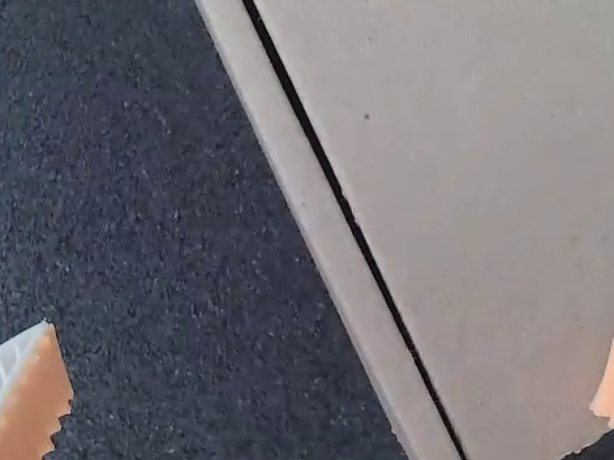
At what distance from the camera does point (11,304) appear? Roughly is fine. 19 centimetres.
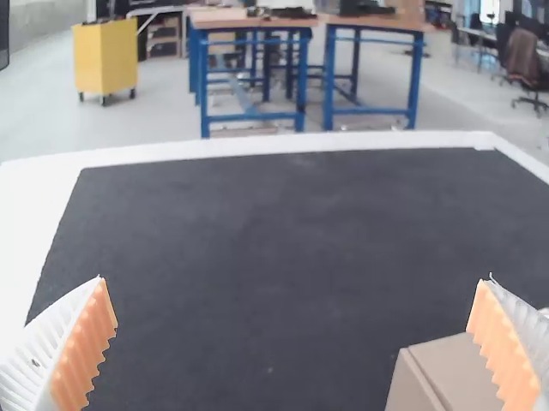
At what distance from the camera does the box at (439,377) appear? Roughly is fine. 32 centimetres.
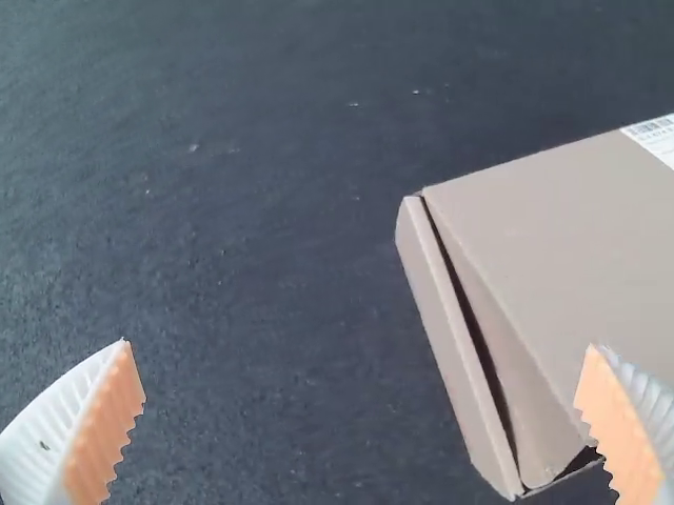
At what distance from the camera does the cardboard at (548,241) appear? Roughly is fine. 21 centimetres.
